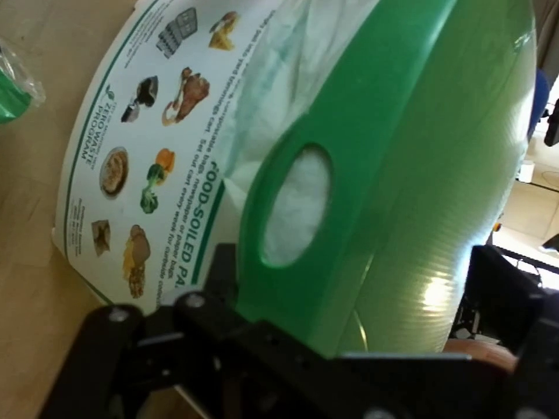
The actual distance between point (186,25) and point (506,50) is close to 16 cm.
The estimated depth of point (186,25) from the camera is 24 cm.
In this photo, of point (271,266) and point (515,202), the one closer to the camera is point (271,266).
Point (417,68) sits 15 cm from the camera.
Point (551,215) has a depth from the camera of 430 cm.
